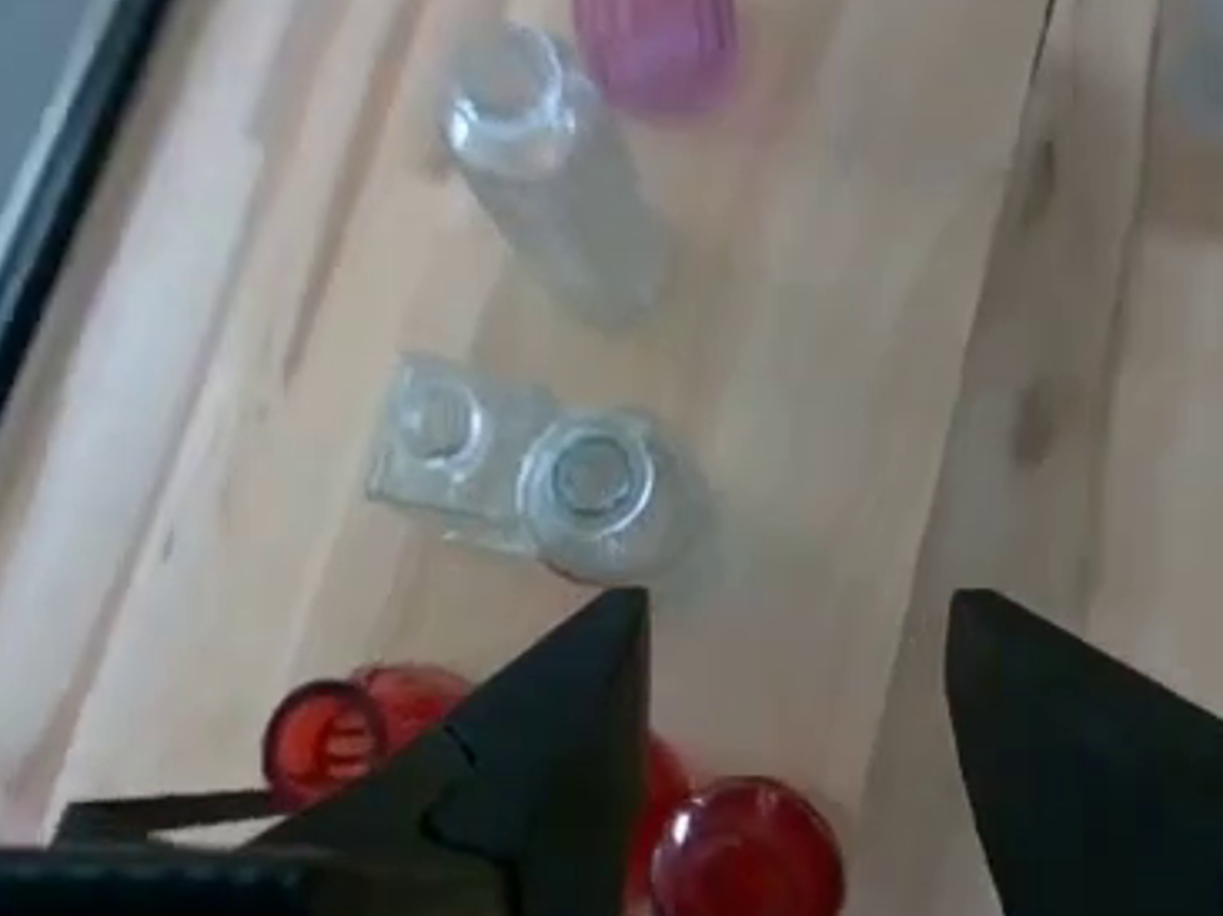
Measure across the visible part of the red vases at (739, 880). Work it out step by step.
Real size ~ 4.8 cm
Edges: (649, 880), (843, 880)
Apparent size = 843 - 649 = 194 px
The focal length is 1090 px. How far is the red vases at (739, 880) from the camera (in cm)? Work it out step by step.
Depth = focal length * real size / apparent size = 1090 * 4.8 / 194 = 27.0 cm
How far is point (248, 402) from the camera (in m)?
0.50
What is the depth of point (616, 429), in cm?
32.9
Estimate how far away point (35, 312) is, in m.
0.53
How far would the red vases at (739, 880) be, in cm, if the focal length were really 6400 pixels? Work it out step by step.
Depth = focal length * real size / apparent size = 6400 * 4.8 / 194 = 158.4 cm
